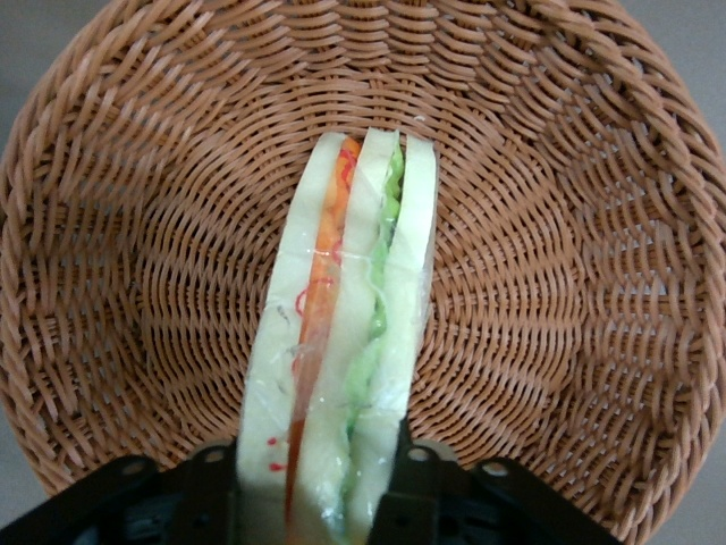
<question>Straight-line distance, the sandwich at pixel (x=352, y=329) to point (x=20, y=318)?</question>
<answer>0.144 m</answer>
<question>What depth would a depth sensor at the camera report for the sandwich at pixel (x=352, y=329)?</question>
<answer>0.131 m</answer>
<question>what depth is point (x=53, y=190) at</question>
<answer>0.173 m</answer>
<question>Please tell me the depth of point (x=20, y=318) as seen from the camera.</question>
<answer>0.178 m</answer>
<question>How far away does the round reddish-brown wicker basket at pixel (x=136, y=284) sit from the point where this was shot?</question>
<answer>0.214 m</answer>
